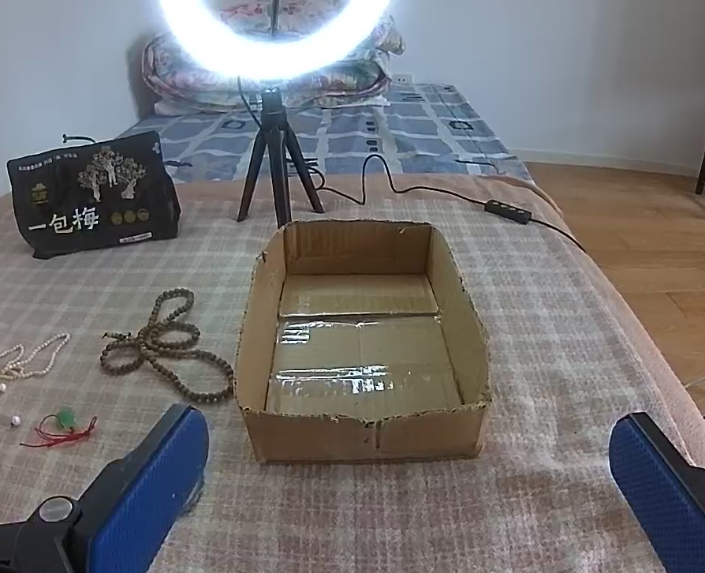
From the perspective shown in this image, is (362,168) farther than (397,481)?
Yes

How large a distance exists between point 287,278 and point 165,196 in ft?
0.721

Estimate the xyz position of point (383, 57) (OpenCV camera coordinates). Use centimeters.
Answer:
(7.7, -64.8, 126.8)

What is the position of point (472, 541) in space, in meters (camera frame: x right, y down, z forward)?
(0.073, 0.164, 0.273)

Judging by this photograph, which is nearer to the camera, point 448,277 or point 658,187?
point 448,277

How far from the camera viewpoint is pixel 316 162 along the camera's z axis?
2.997 feet

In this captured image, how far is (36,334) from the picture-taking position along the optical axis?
450 millimetres

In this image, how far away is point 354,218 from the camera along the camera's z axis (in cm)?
67.3

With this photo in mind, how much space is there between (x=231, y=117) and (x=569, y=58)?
1.342 m

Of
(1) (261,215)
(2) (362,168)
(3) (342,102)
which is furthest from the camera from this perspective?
(3) (342,102)

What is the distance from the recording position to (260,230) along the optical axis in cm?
64.4

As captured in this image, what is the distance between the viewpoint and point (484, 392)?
0.306m

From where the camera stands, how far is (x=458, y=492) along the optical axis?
0.303 m

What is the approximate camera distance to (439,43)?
5.462ft

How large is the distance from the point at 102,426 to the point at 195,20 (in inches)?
16.54

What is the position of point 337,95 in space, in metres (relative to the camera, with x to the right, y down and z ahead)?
(-0.050, -0.544, 1.313)

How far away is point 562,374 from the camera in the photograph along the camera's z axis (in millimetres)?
397

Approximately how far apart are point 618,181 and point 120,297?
188.7 cm

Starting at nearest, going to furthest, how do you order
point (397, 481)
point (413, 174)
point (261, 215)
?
point (397, 481) < point (261, 215) < point (413, 174)

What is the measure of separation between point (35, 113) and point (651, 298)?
1.499 meters

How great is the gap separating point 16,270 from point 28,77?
49.7 centimetres

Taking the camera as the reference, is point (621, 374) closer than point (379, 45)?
Yes

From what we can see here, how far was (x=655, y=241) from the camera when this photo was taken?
130.2 centimetres
